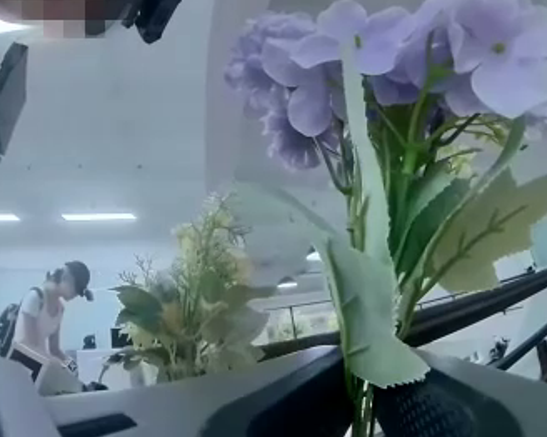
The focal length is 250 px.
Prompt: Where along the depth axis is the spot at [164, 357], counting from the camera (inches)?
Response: Close to 9.0 inches.

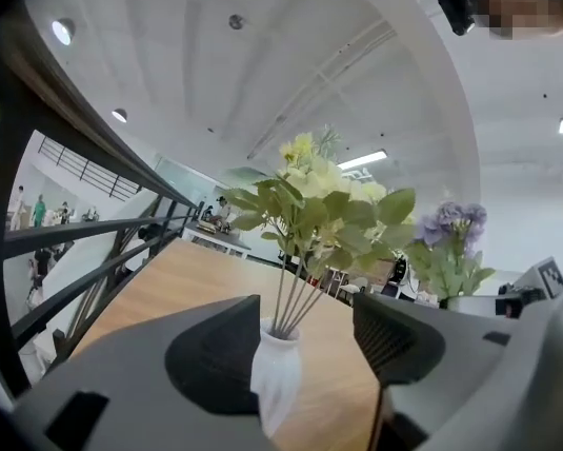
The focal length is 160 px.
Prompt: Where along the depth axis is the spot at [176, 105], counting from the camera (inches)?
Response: Close to 155.8 inches.

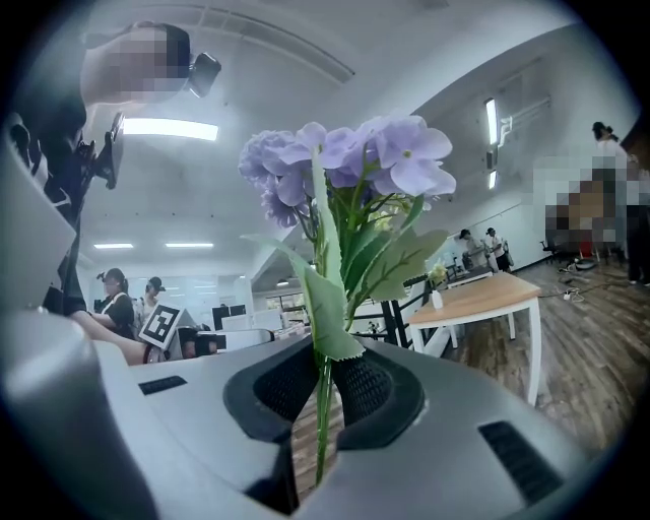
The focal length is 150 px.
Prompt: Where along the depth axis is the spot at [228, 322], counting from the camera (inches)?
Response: Close to 66.9 inches.

